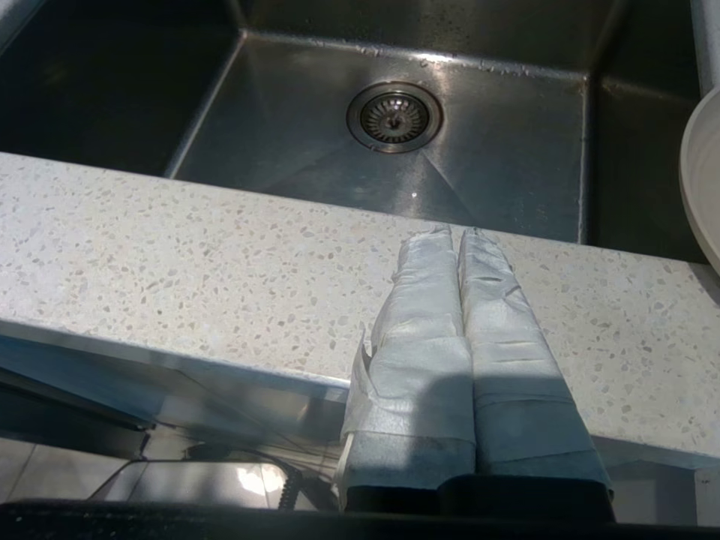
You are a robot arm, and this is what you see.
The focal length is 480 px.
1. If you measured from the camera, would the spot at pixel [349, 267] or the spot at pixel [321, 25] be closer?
the spot at pixel [349, 267]
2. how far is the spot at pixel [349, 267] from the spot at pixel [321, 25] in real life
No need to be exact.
about 489 mm
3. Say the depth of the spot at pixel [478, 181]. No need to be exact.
about 519 mm
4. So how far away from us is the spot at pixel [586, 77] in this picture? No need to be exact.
about 557 mm
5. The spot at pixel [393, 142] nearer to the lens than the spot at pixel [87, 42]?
no
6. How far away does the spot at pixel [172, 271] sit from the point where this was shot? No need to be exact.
about 260 mm
